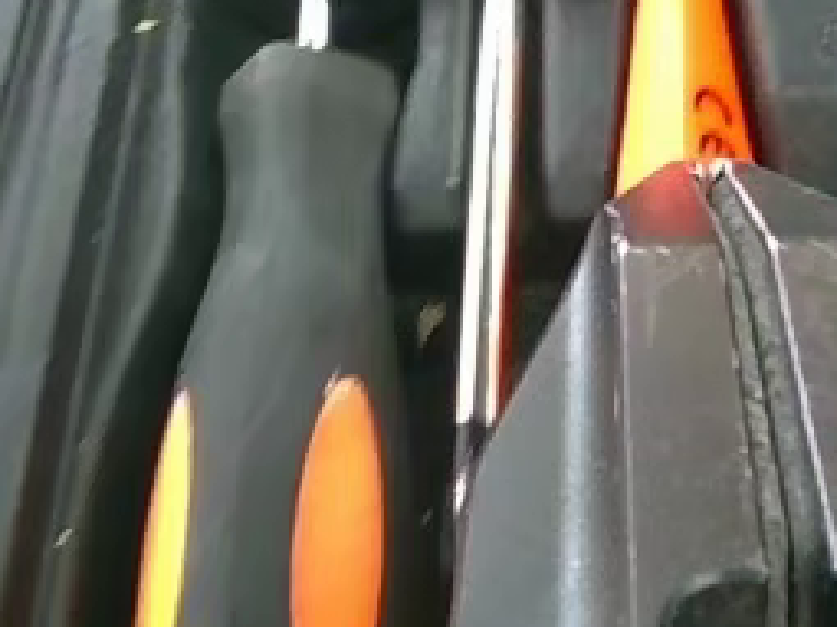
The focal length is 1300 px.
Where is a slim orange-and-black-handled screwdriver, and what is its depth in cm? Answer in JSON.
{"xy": [687, 113], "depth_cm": 11.8}
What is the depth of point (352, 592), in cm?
10.5
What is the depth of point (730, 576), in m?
0.057
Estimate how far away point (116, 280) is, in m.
0.124
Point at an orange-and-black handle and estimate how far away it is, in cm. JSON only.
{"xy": [280, 533], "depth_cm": 10.5}
